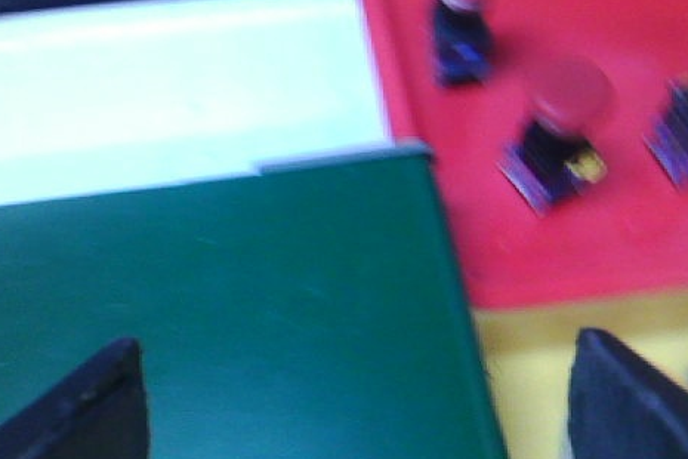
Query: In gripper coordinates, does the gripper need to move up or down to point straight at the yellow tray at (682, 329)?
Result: Shift down.
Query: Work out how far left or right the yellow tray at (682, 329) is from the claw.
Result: That's 5.9 inches to the right.
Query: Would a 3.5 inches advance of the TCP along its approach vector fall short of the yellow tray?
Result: Yes
